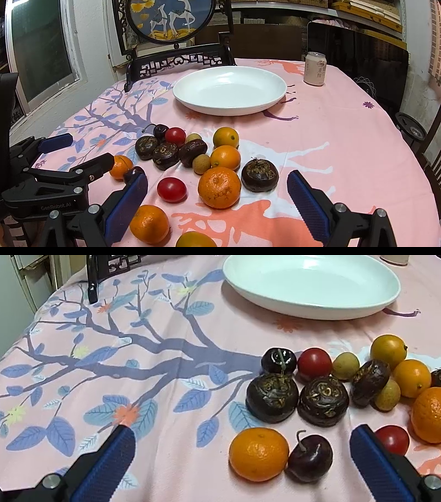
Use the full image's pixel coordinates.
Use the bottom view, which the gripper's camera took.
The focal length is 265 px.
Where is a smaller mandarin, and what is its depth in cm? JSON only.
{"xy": [259, 454], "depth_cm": 15.2}
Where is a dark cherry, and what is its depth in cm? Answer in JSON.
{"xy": [309, 459], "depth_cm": 15.1}
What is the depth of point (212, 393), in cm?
22.4
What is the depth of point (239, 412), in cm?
20.8
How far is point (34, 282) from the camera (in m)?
1.067
